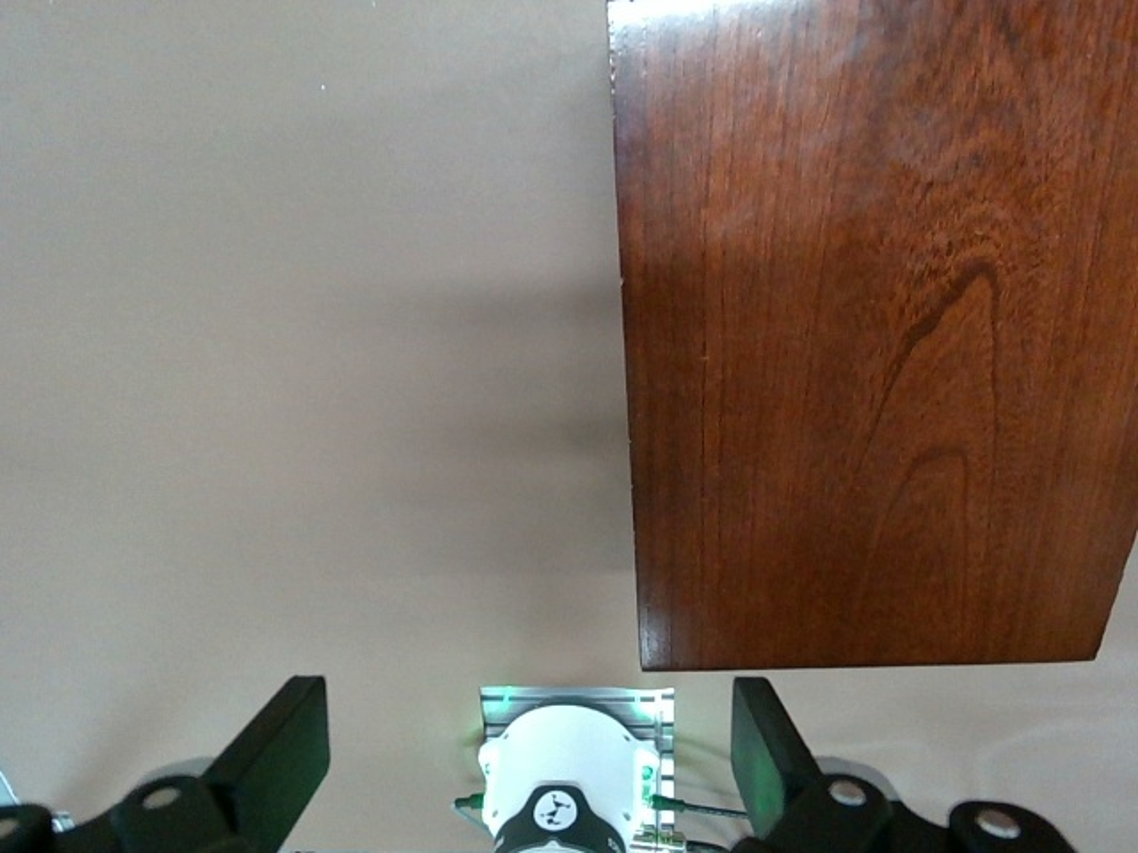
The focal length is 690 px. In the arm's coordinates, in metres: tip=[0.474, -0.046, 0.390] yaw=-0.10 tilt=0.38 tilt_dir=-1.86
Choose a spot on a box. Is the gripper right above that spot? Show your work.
Box: pixel (872, 336)
Where the gripper would land: (596, 285)
Error right in the image ~ 0.133 m
Error up in the image ~ 0.028 m, after correcting for the viewing angle (in raw pixels, the point is below the landing spot)
Image right, in the arm's axes = (cos(yaw), sin(yaw)) = (cos(-0.10), sin(-0.10)) = (0.995, -0.100)
Image up, in the arm's axes = (-sin(yaw), cos(yaw)) = (0.100, 0.995)
Move = error right * image right + error up * image up = 0.133 * (0.995, -0.100) + 0.028 * (0.100, 0.995) = (0.135, 0.015) m
New position = tip + move = (0.474, -0.046) + (0.135, 0.015) = (0.609, -0.031) m
Distance to move = sqrt(0.135**2 + 0.015**2) = 0.136 m
Lined up (within 0.02 m)? 0.136 >= 0.02, so no
